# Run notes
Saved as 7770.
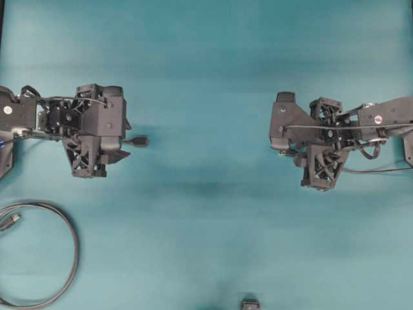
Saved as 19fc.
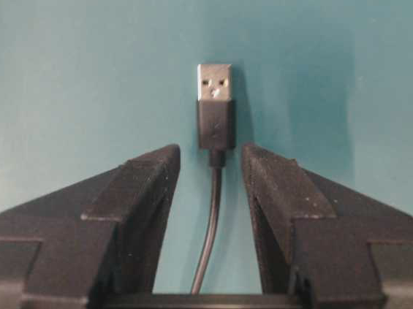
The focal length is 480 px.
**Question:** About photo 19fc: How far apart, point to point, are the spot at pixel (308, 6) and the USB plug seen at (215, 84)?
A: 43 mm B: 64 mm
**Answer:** A

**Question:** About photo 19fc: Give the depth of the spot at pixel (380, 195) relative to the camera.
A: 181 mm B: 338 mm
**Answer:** A

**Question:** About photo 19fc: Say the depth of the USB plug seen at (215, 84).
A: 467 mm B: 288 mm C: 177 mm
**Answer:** C

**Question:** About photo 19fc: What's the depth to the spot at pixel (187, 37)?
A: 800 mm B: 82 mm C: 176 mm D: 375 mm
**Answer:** C

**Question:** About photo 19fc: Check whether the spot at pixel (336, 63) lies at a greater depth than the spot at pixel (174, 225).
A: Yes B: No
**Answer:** B

